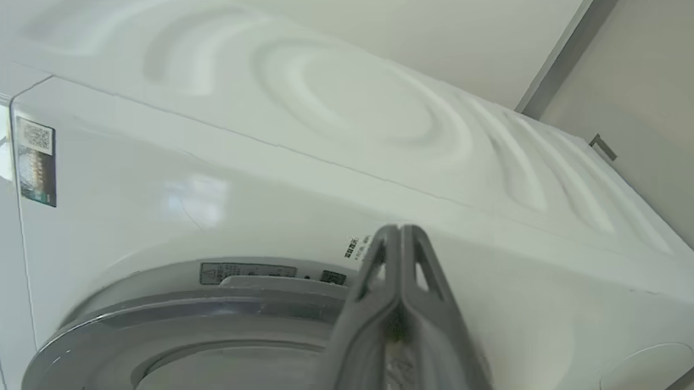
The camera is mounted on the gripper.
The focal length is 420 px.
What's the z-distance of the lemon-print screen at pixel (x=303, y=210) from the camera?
I can't spot any lemon-print screen.
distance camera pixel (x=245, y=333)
approximately 32.5 centimetres
